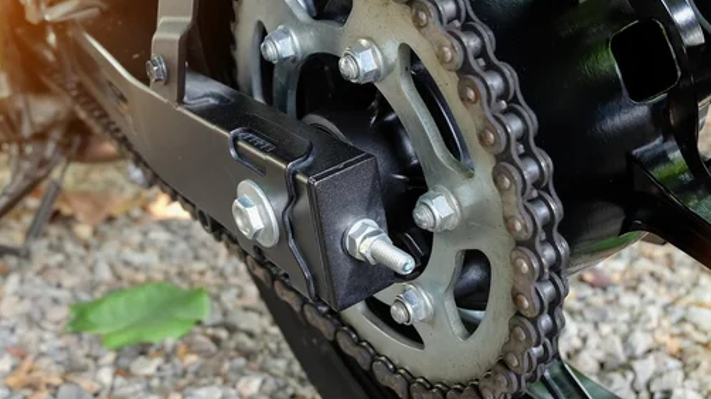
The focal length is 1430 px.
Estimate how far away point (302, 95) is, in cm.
66.4
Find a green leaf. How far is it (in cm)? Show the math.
Pixel: (140, 314)
Edge pixels: (68, 323), (208, 306)
Size in the image = √((208 - 68)² + (323 - 306)²) = 141 px
Real size ≈ 8.8 cm
Depth = focal length · real size / size in the image = 1430 · 8.8 / 141 = 89.2 cm
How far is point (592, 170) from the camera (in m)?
0.600
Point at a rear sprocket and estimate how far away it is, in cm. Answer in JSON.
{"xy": [417, 149], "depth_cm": 58.1}
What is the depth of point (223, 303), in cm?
91.0
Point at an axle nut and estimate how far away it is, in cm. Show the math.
Pixel: (255, 215)
Edge pixels: (241, 183), (269, 246)
Size in the image = √((269 - 241)² + (246 - 183)²) = 69 px
Real size ≈ 2.9 cm
Depth = focal length · real size / size in the image = 1430 · 2.9 / 69 = 60.1 cm
